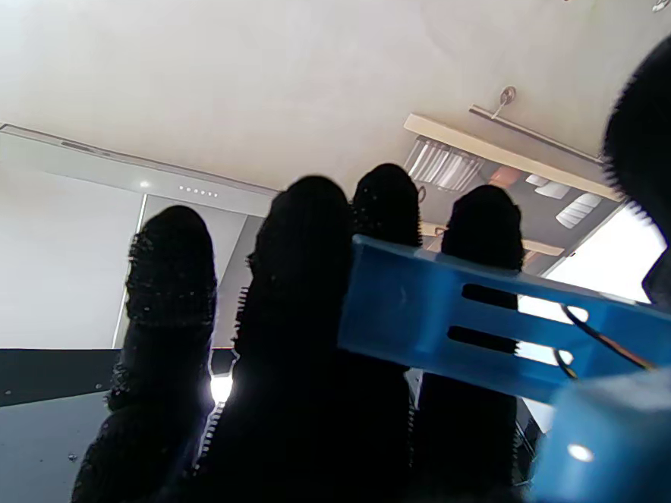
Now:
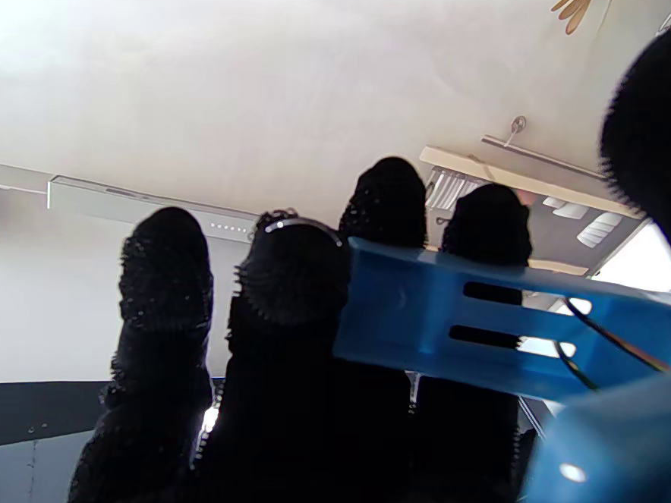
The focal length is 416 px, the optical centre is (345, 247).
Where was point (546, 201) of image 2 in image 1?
[529, 178]
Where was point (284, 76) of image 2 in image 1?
[261, 25]
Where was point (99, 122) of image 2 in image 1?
[52, 66]
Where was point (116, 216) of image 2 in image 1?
[74, 174]
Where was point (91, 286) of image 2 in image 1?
[47, 249]
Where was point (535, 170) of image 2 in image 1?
[521, 145]
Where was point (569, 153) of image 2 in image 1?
[557, 130]
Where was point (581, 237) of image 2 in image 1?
[559, 218]
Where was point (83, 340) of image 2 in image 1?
[40, 306]
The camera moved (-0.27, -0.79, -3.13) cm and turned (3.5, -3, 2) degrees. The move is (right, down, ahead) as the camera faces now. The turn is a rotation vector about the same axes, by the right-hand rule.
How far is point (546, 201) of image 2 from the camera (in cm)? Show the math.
In image 1: (529, 178)
Lens distortion: small
With the camera's turn undone = (529, 178) rotated by (-3.5, 3, -2) degrees = (552, 196)
Parallax in x = 552 - 546 = 6 px, too small to triangulate
Depth: about 93.7 cm
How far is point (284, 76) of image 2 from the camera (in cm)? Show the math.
In image 1: (261, 25)
Lens distortion: small
With the camera's turn undone = (261, 25) rotated by (-3.5, 3, -2) degrees = (279, 61)
Parallax in y = 61 - 76 = -15 px
Pixels from centre = 61 - 247 = -186 px
Depth = (focal length * move down - pixels from centre * move ahead) / parallax = (416 * (-0.79) - (-186) * (-3.13)) / (-15) = (-328.64 - 582.18) / (-15) = -910.82 / (-15) = 60.7 cm
